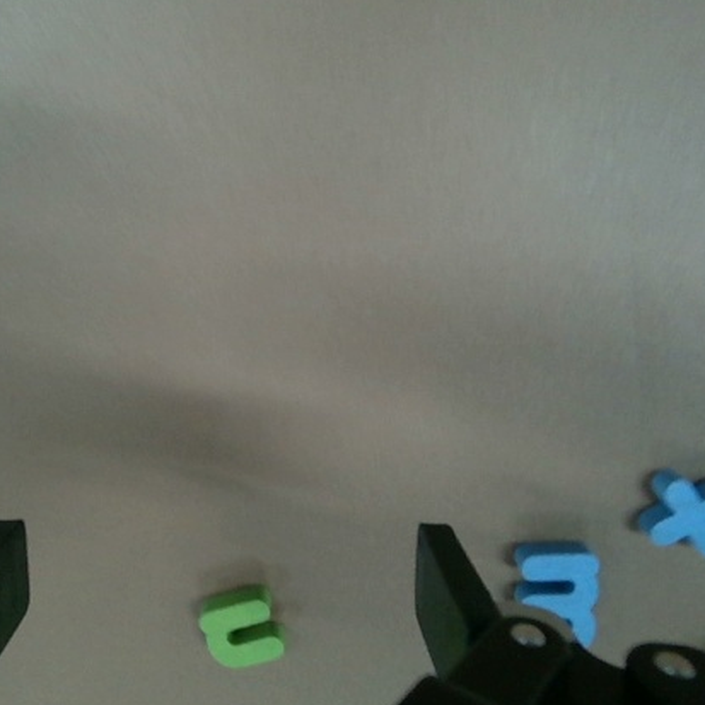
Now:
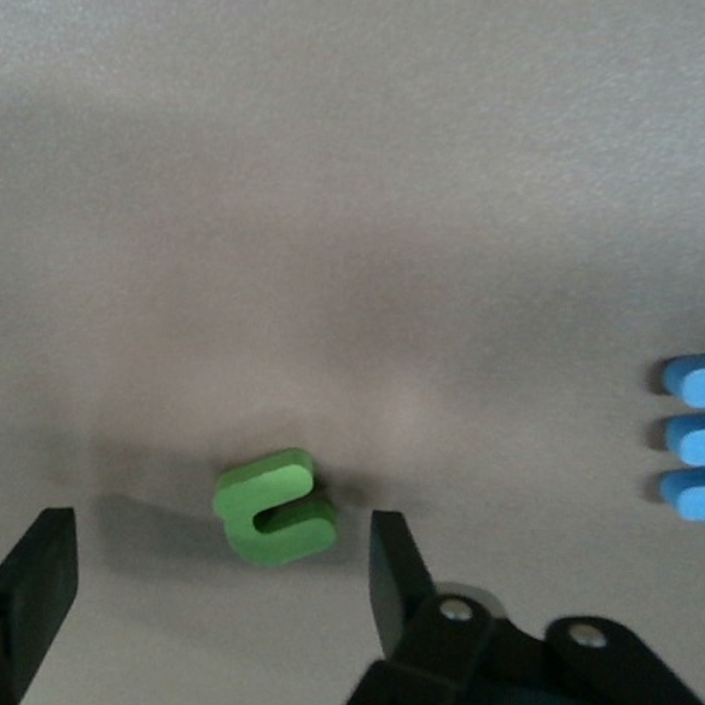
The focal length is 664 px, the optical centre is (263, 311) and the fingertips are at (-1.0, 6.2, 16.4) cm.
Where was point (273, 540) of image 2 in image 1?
[241, 649]
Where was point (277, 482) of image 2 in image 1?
[245, 610]
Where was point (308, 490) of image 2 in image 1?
[266, 618]
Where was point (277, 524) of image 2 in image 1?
[243, 639]
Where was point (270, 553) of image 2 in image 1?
[238, 658]
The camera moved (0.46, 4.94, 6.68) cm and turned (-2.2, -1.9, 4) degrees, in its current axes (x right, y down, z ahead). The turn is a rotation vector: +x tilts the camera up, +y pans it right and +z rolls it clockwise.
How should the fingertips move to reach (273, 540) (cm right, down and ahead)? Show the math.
Same point in image 1: (241, 649)
Lens distortion: small
Without the rotation = (241, 649) rotated by (2.2, 1.9, -4) degrees = (286, 617)
Parallax in y = 617 − 540 = 77 px
Pixels from centre = 617 − 311 = 306 px
Depth = (focal length × move down − pixels from centre × move ahead) ÷ parallax = (664 × 4.94 − 306 × 6.68) ÷ 77 = (3280.16 − 2044.08) ÷ 77 = 1236.08 ÷ 77 = 16.1 cm
Right of the camera = (x − centre x) × depth ÷ focal length = (273 − 263) × 16.1 ÷ 664 = 0.2 cm
Down from the camera = (y − centre y) × depth ÷ focal length = (540 − 311) × 16.1 ÷ 664 = 5.6 cm
Offset = (right, down, depth) − fingertips = (0.2, 5.6, 16.1) − (-1.0, 6.2, 16.4) = (1.2, -0.6, -0.3) cm
Is that point where the fingertips would close? yes
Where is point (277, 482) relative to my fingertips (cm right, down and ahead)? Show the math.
Same point in image 1: (245, 610)
Lens distortion: small
Without the rotation = (245, 610) rotated by (2.2, 1.9, -4) degrees = (287, 580)
Parallax in y = 580 − 482 = 98 px
Pixels from centre = 580 − 311 = 269 px
Depth = (focal length × move down − pixels from centre × move ahead) ÷ parallax = (664 × 4.94 − 269 × 6.68) ÷ 98 = (3280.16 − 1796.92) ÷ 98 = 1483.24 ÷ 98 = 15.1 cm
Right of the camera = (x − centre x) × depth ÷ focal length = (277 − 263) × 15.1 ÷ 664 = 0.3 cm
Down from the camera = (y − centre y) × depth ÷ focal length = (482 − 311) × 15.1 ÷ 664 = 3.9 cm
Offset = (right, down, depth) − fingertips = (0.3, 3.9, 15.1) − (-1.0, 6.2, 16.4) = (1.3, -2.3, -1.3) cm
Is that point where the fingertips would close? no
